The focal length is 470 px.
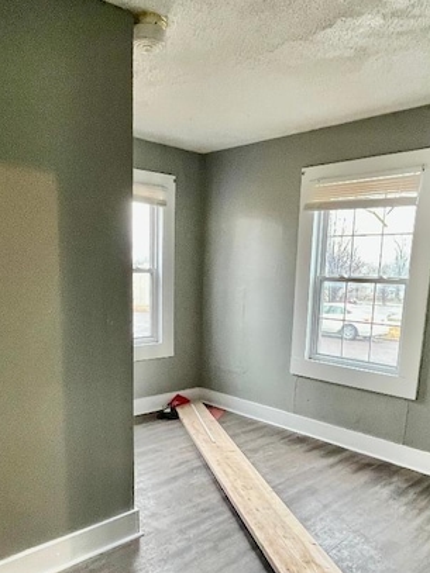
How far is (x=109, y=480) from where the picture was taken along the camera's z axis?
2205 millimetres

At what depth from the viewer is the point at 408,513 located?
8.44 ft

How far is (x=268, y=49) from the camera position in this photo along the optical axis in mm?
2614

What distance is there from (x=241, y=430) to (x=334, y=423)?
0.82 metres

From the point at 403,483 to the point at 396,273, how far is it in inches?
58.6

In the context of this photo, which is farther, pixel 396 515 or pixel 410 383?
pixel 410 383

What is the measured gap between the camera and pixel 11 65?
196 cm

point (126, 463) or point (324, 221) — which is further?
point (324, 221)

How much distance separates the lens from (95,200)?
218 centimetres

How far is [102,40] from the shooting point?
223 centimetres

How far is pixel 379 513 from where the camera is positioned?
2563 mm

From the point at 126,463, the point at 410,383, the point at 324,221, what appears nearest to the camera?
the point at 126,463

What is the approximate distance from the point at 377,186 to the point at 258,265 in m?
1.25

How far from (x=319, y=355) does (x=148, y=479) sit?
5.91 ft

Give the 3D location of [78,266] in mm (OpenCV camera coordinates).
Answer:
(-599, -60, 2124)

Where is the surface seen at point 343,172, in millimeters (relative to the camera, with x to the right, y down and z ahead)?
(977, -809, 3787)

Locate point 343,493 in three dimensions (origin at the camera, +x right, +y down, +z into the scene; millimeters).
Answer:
(822, 1337, 2808)

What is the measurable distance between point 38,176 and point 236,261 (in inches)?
108

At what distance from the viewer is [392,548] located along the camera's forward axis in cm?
220

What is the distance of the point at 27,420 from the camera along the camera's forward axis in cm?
194

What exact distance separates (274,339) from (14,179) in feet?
9.18

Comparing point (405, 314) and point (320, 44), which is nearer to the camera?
point (320, 44)

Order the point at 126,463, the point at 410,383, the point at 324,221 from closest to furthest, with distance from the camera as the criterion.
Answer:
the point at 126,463 < the point at 410,383 < the point at 324,221
